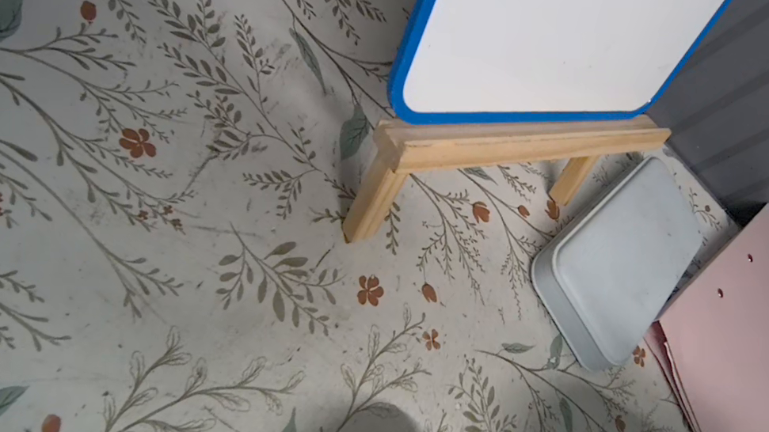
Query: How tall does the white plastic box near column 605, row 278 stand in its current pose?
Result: 0.031 m
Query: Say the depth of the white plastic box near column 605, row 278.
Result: 0.372 m
